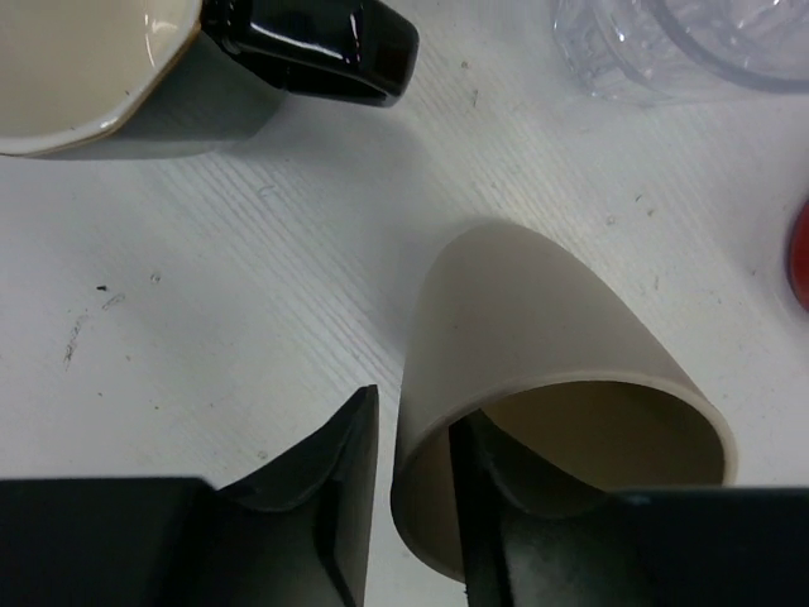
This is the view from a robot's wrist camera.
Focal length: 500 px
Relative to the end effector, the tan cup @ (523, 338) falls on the right.
